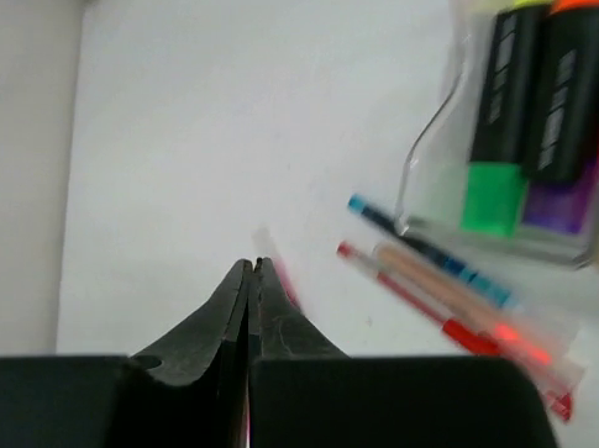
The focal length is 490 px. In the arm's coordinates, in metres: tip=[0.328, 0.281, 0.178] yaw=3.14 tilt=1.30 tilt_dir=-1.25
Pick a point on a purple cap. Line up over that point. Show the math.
Purple cap: at (555, 207)
Spot straight below the gripper: (486, 295)
Error right in the picture ≈ 0.044 m
Error up in the picture ≈ 0.031 m
Picture right, in the arm's axes = (cos(yaw), sin(yaw)) = (cos(3.14), sin(3.14)) = (-1.000, 0.002)
Picture up, in the arm's axes = (-sin(yaw), cos(yaw)) = (-0.002, -1.000)
Move = error right × picture right + error up × picture up = 0.044 × (-1.000, 0.002) + 0.031 × (-0.002, -1.000) = (-0.044, -0.031) m
Target = tip + move = (0.328, 0.281) + (-0.044, -0.031) = (0.284, 0.250) m
Length of the move = √((-0.044)² + (-0.031)²) = 0.054 m
Lined up already (within 0.02 m)? 0.054 ≥ 0.02, so no
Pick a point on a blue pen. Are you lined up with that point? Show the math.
Blue pen: at (499, 295)
Spot straight below the gripper: (486, 295)
Error right in the picture ≈ 0.006 m
Error up in the picture ≈ -0.001 m
Picture right, in the arm's axes = (cos(yaw), sin(yaw)) = (cos(3.14), sin(3.14)) = (-1.000, 0.002)
Picture up, in the arm's axes = (-sin(yaw), cos(yaw)) = (-0.002, -1.000)
Move = error right × picture right + error up × picture up = 0.006 × (-1.000, 0.002) + (-0.001) × (-0.002, -1.000) = (-0.006, 0.001) m
Target = tip + move = (0.328, 0.281) + (-0.006, 0.001) = (0.322, 0.282) m
Length of the move = √((-0.006)² + 0.001²) = 0.006 m
Lined up (within 0.02 m)? 0.006 < 0.02, so yes
